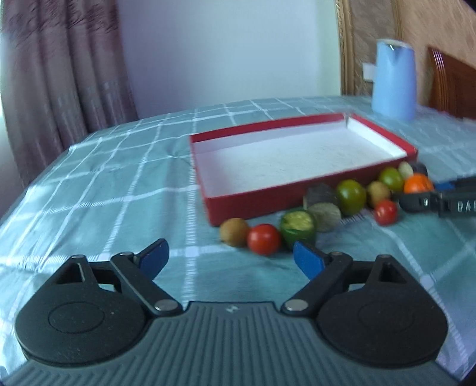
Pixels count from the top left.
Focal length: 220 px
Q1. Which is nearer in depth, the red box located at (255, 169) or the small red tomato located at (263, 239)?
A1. The small red tomato.

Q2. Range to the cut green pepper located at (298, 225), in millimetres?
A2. Roughly 165 millimetres.

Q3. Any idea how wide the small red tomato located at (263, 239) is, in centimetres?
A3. Roughly 2.6 centimetres.

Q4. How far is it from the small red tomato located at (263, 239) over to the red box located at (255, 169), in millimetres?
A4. Roughly 147 millimetres.

